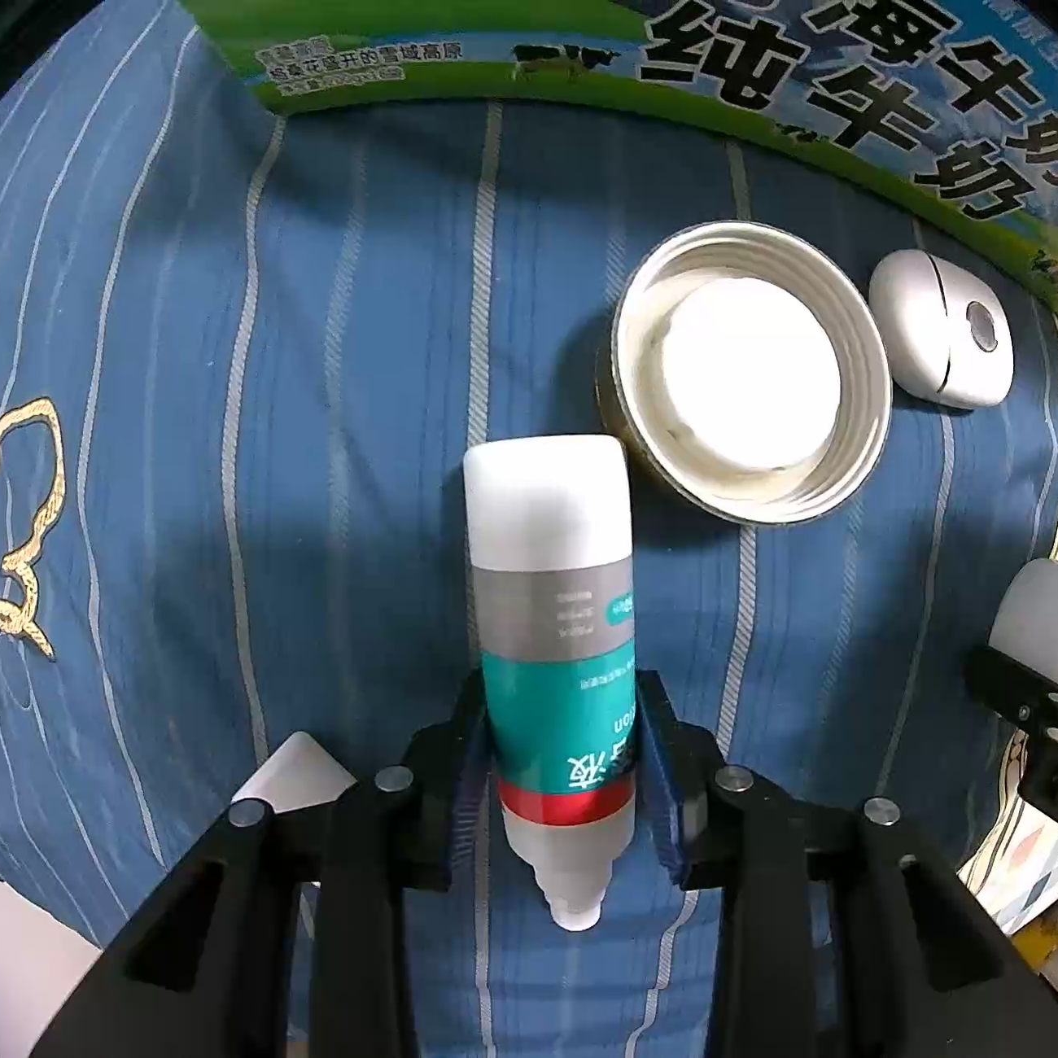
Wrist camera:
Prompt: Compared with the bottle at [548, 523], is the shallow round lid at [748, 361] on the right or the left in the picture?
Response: right

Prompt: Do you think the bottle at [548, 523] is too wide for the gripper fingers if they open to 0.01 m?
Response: yes

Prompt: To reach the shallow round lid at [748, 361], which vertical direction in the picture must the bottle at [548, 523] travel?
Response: up

